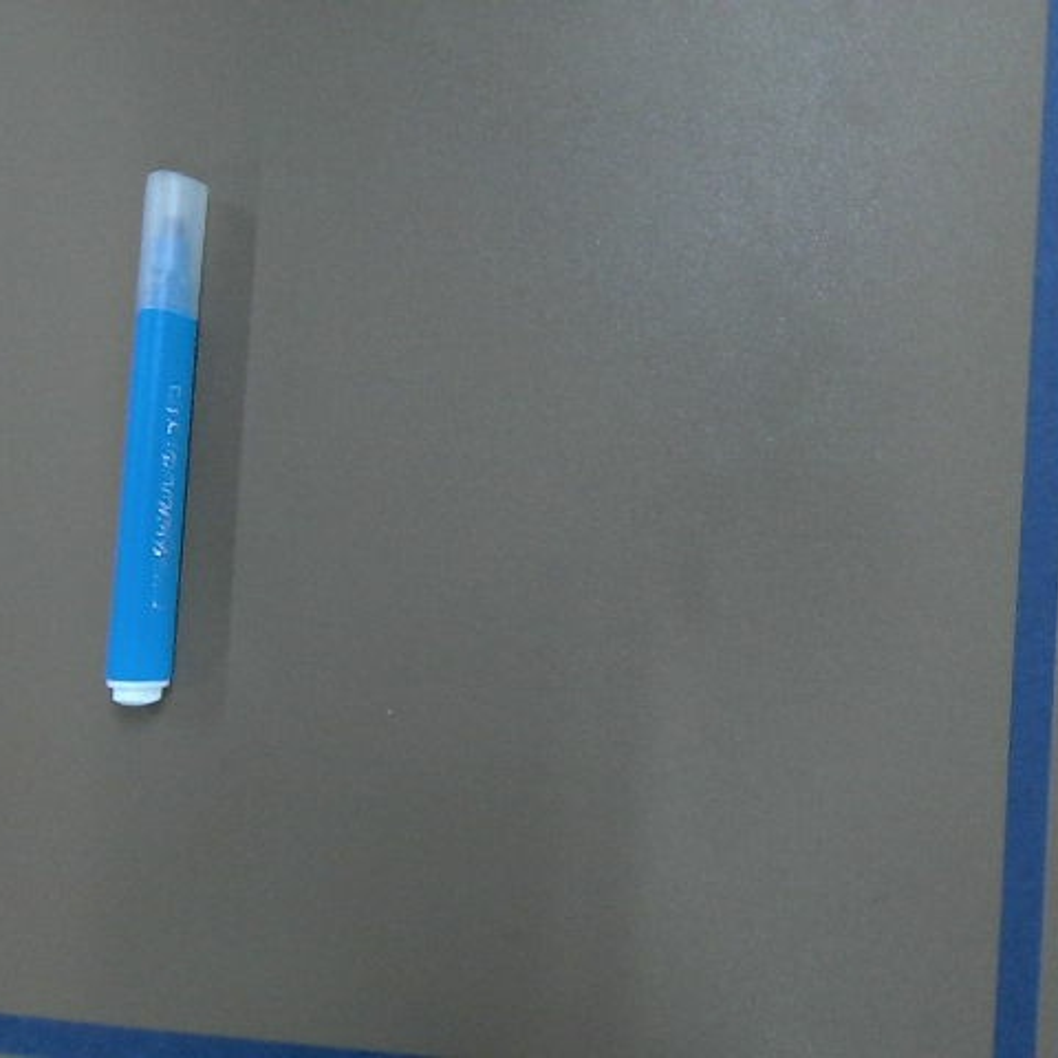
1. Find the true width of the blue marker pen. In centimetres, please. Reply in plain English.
1.5 cm
